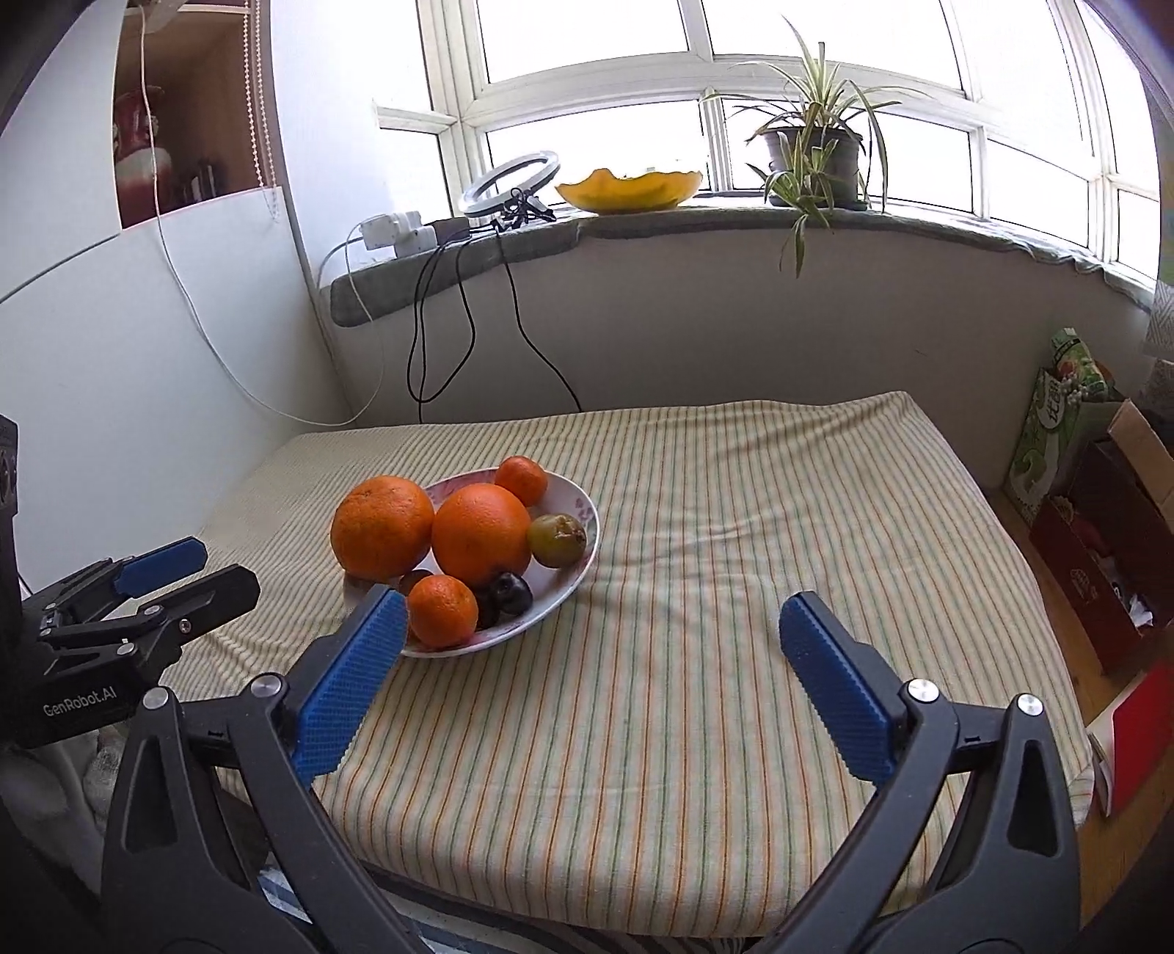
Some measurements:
- If the pot plant were knocked straight sideways toward the farther of the photo's left and right edges, which edge would it head for, left or right?
- Left.
- If a depth image from this camera shows near things brighter, would the pot plant appear brighter than the dark plum?
- No.
- Which way should the pot plant slide to reach the farther side edge of the photo, left or right?
- Left.
- Going from the top of the image toward the bottom, which do you get to later: the green-brown persimmon or the pot plant?
- The green-brown persimmon.
